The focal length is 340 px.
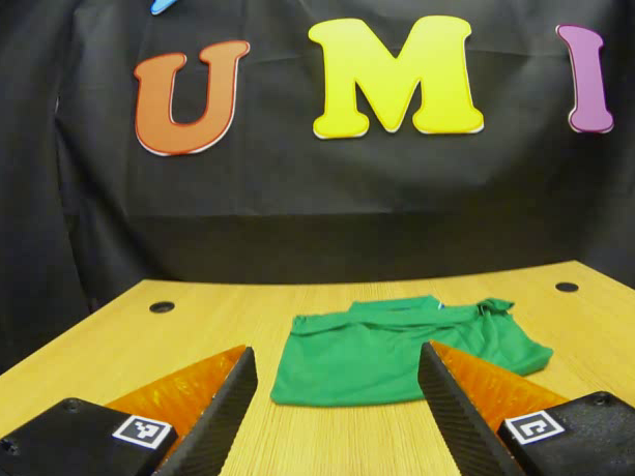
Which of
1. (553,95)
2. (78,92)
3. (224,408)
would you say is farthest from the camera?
(78,92)

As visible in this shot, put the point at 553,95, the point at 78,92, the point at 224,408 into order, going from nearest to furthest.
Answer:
1. the point at 224,408
2. the point at 553,95
3. the point at 78,92

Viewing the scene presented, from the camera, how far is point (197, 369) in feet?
0.392

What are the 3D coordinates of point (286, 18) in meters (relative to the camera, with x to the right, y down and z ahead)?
(-0.081, -0.551, 0.581)

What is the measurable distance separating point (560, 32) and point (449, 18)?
28.2 centimetres

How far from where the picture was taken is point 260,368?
16.37 inches

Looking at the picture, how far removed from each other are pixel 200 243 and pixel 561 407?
0.705 metres

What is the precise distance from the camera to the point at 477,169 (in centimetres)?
57.0

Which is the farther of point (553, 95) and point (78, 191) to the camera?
point (78, 191)

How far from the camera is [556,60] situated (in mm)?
482

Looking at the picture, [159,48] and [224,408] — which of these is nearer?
[224,408]

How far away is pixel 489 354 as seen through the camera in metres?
0.366

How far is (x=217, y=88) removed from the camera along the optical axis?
63.4cm

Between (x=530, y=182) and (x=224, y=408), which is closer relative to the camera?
(x=224, y=408)

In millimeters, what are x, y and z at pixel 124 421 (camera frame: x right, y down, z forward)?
(-57, 61, 69)

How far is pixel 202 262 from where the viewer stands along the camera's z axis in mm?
704

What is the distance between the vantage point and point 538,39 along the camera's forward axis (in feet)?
1.578

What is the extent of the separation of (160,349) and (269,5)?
0.827m

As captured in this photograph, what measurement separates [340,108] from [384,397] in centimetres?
56.1

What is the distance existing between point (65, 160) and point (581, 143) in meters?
1.247

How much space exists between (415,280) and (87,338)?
0.652 meters

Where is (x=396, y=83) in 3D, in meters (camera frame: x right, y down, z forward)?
(0.149, -0.341, 0.565)

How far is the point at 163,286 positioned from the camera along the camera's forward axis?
2.314ft
